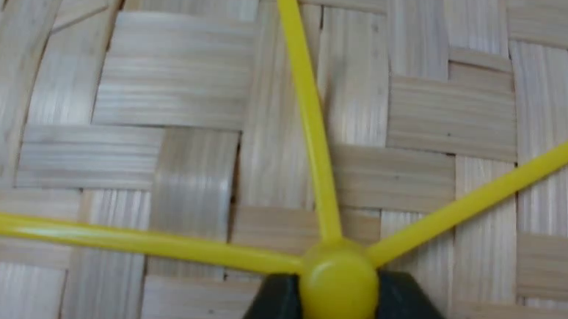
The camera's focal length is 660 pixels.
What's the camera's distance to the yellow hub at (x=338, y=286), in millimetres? 113 millimetres
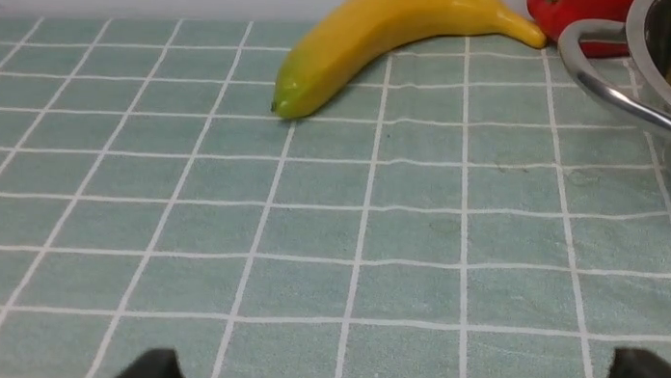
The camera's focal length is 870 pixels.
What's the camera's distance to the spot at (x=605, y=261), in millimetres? 366 millimetres
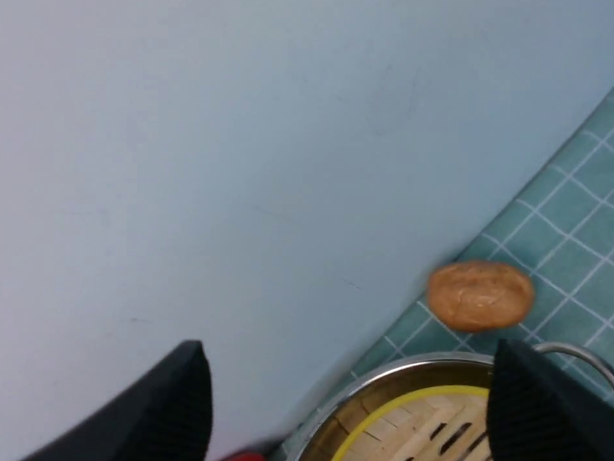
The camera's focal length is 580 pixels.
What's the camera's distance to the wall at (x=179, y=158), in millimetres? 280 millimetres
